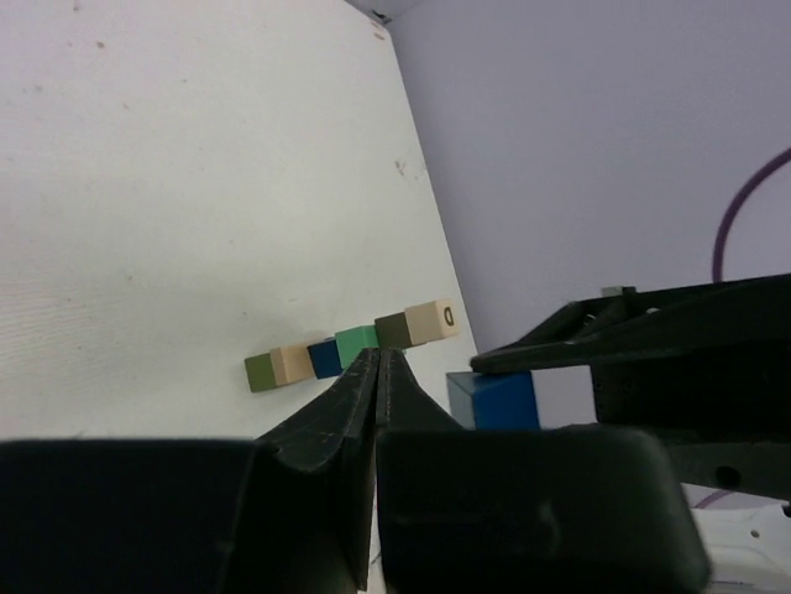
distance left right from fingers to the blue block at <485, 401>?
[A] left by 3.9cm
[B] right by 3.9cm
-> B
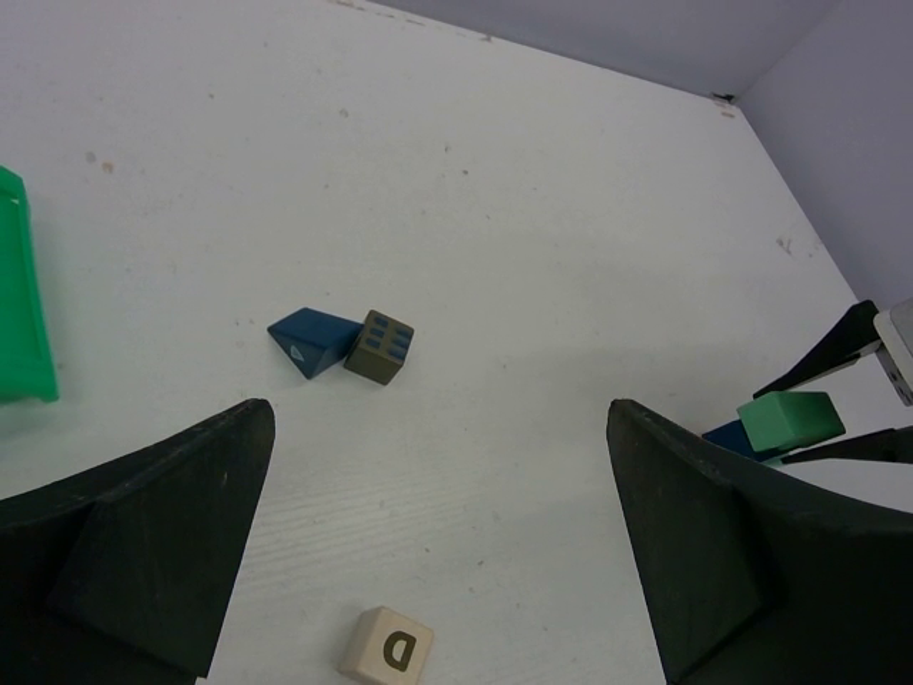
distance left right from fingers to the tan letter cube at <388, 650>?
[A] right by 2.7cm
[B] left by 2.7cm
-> B
